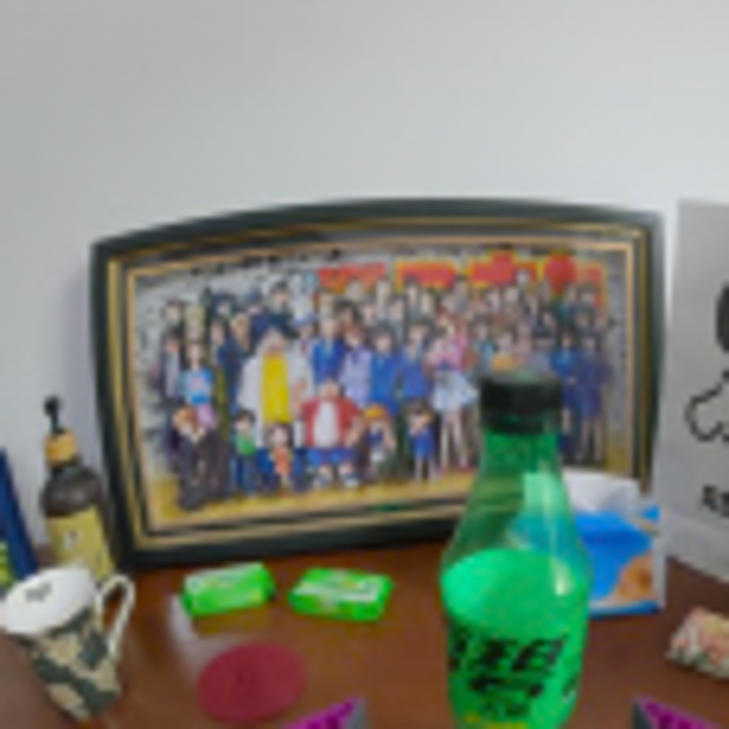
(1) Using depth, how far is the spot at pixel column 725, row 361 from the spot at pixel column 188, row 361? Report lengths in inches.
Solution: That's roughly 20.3 inches.
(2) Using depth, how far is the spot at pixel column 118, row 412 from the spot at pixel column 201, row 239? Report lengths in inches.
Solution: That's roughly 7.5 inches.
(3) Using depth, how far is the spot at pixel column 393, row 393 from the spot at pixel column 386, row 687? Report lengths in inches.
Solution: That's roughly 11.5 inches.
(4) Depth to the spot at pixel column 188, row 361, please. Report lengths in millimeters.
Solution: The spot at pixel column 188, row 361 sits about 565 millimeters away.
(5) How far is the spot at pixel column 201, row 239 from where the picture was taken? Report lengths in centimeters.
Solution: The camera is 54.7 centimeters from the spot at pixel column 201, row 239.
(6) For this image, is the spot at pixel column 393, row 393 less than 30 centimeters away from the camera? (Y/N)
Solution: N
